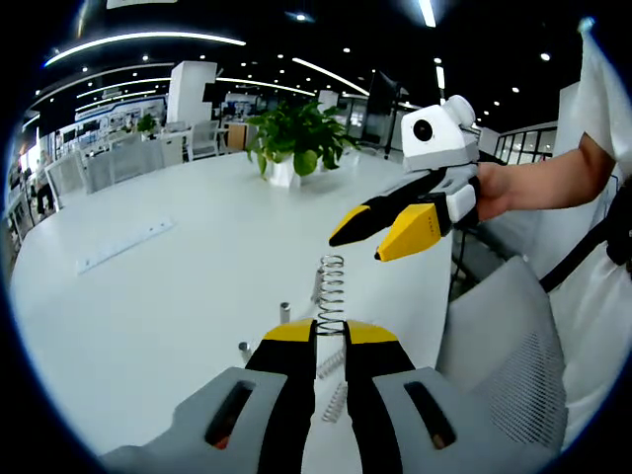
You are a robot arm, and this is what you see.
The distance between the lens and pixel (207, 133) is 248.8 centimeters.
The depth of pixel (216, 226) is 42.9 centimeters.
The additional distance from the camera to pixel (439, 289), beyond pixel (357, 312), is 6.3 centimeters.
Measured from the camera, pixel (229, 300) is 27.1 centimeters away.
